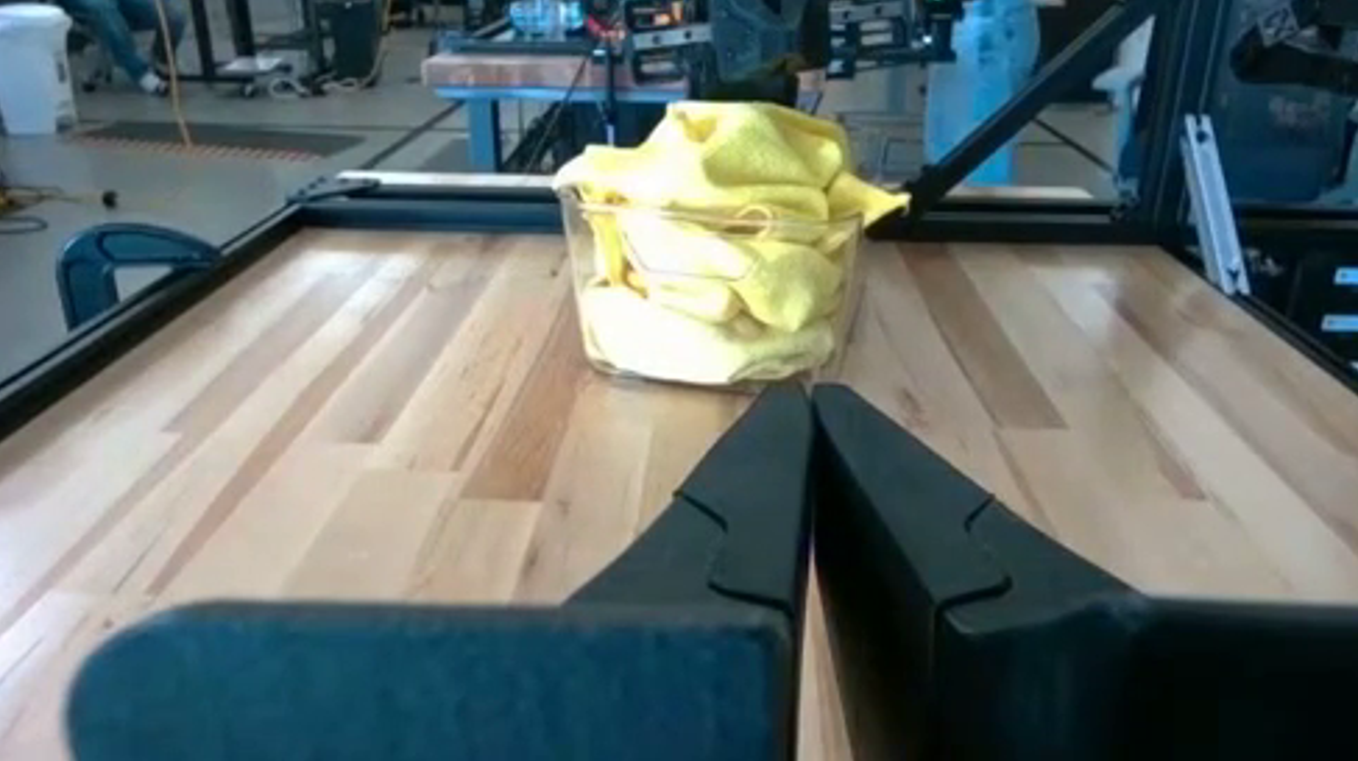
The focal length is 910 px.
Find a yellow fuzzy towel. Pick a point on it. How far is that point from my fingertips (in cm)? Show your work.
Where the fingertips would meet: at (817, 431), depth ≈ 11.0 cm
Yellow fuzzy towel: at (712, 302), depth ≈ 48.6 cm
Ahead = object depth - fingertip depth = 48.6 - 11.0 = 37.6 cm
Right of the fingertips ≈ -2.2 cm
Down from the fingertips ≈ -0.4 cm
Distance = √(ahead² + right² + down²) = √(37.6² + (-2.2)² + (-0.4)²) = 37.7 cm
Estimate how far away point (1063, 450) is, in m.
0.460
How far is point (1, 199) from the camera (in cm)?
351.0
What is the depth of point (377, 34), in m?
4.712
